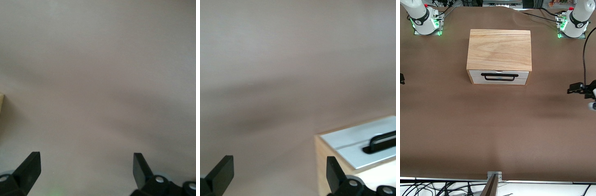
The z-distance from the camera to the handle near (393, 139) is 16.9 inches.
For the fingers to line up with the handle near (393, 139), the hand should shift 11.5 inches right.
